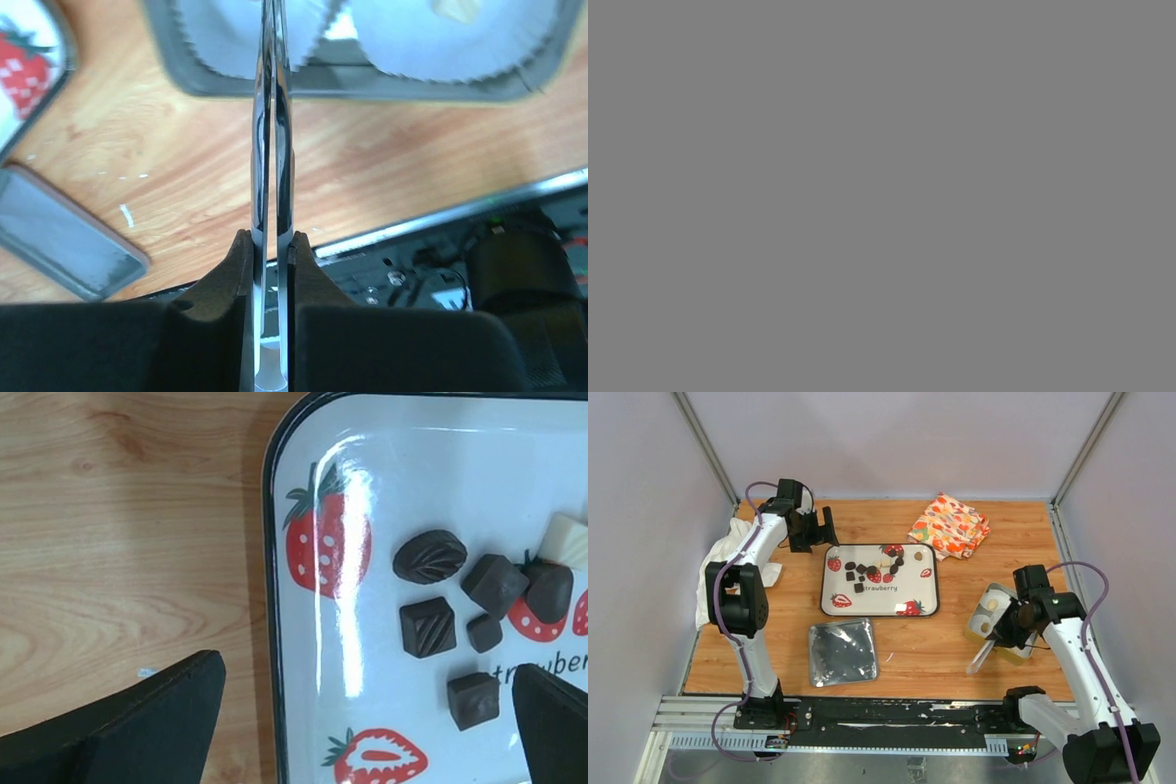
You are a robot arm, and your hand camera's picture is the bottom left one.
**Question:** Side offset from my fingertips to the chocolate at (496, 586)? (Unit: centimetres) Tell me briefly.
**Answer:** Around 6.4 centimeters right.

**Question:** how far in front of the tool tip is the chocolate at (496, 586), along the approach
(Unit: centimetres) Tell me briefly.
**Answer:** The chocolate at (496, 586): 9.2 centimeters.

